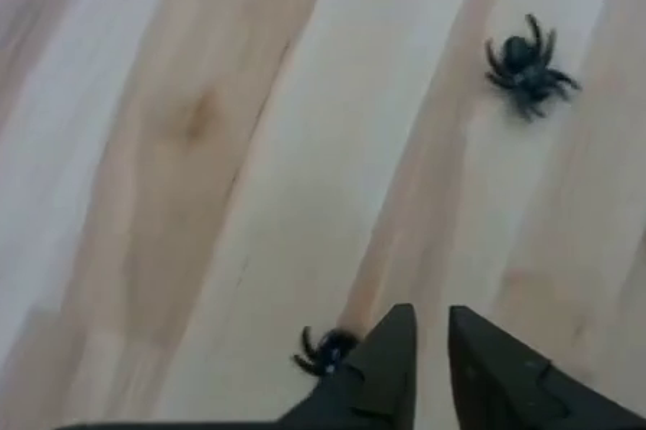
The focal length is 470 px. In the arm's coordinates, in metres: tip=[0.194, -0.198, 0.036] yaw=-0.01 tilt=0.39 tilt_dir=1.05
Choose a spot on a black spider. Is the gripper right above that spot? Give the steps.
Black spider: pixel (323, 355)
Spot straight below the gripper: (396, 301)
Gap right in the picture ≈ -0.024 m
Gap up in the picture ≈ -0.017 m
Picture right, in the arm's axes = (cos(yaw), sin(yaw)) = (cos(-0.01), sin(-0.01)) = (1.000, -0.010)
Picture up, in the arm's axes = (-sin(yaw), cos(yaw)) = (0.010, 1.000)
Move = gap right × picture right + gap up × picture up = -0.024 × (1.000, -0.010) + (-0.017) × (0.010, 1.000) = (-0.024, -0.017) m
New position = tip + move = (0.194, -0.198) + (-0.024, -0.017) = (0.170, -0.215) m
Length of the move = √((-0.024)² + (-0.017)²) = 0.029 m
Lined up (within 0.02 m)? 0.029 ≥ 0.02, so no
